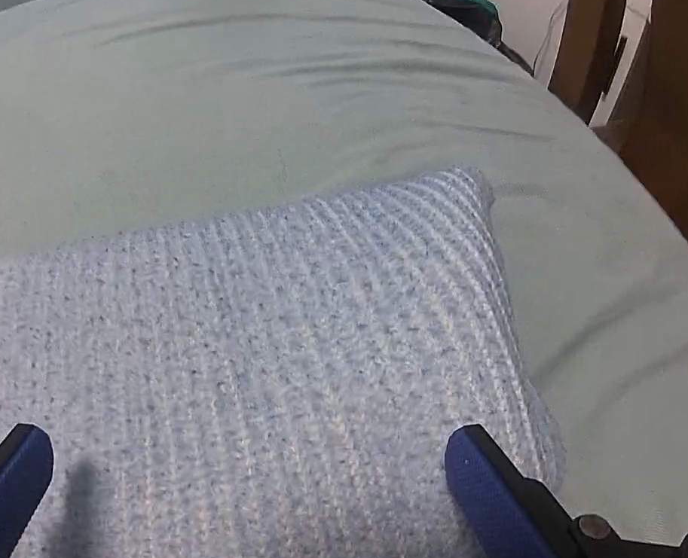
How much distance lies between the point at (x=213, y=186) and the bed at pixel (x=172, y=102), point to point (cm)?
approx. 10.5 cm
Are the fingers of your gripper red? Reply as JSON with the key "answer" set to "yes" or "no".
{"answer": "no"}
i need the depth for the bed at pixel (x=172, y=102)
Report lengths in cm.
approx. 30.5 cm
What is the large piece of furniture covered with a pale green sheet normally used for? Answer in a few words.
Sleeping or resting on
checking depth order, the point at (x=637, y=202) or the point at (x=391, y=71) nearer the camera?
the point at (x=637, y=202)
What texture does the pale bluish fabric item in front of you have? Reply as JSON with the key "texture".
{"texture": "ribbed knit"}
